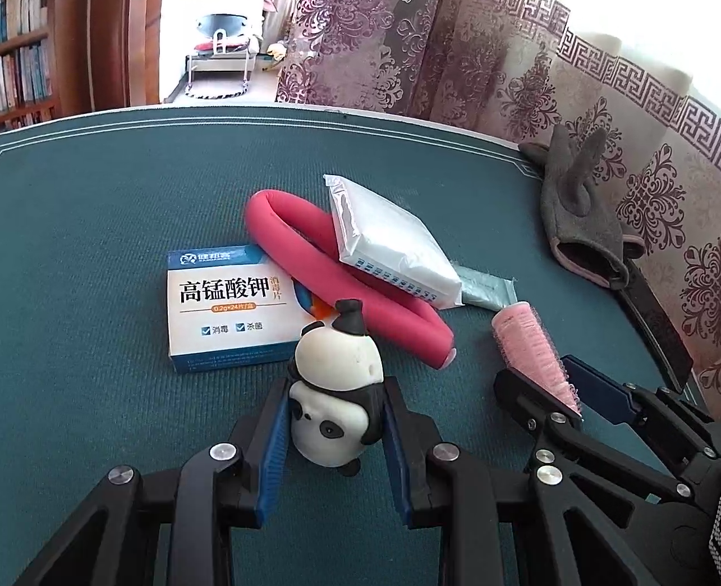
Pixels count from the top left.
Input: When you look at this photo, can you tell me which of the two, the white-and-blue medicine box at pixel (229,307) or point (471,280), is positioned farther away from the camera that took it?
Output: Point (471,280)
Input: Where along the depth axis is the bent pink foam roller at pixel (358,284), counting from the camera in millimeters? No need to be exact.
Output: 138 millimeters
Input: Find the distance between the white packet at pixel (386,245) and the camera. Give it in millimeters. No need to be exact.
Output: 124 millimeters
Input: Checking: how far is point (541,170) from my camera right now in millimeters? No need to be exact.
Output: 370 millimeters
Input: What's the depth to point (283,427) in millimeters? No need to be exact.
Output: 94 millimeters
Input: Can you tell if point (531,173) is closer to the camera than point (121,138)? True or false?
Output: False
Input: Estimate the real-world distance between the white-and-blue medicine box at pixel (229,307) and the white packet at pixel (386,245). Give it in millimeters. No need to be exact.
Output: 66 millimeters
